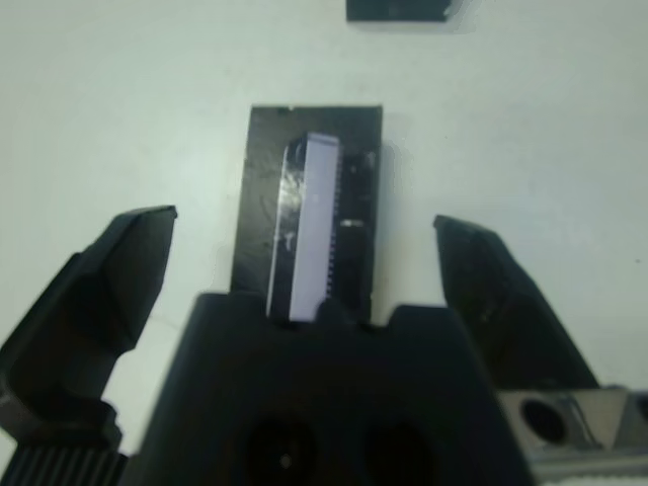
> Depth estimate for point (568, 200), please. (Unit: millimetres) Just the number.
126
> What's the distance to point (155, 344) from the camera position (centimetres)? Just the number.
14.4
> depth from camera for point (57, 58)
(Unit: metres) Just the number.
0.179
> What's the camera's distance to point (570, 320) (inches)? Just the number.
4.7
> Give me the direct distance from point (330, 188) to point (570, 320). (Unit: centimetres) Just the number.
11.1
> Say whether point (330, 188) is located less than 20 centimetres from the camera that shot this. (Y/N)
Y
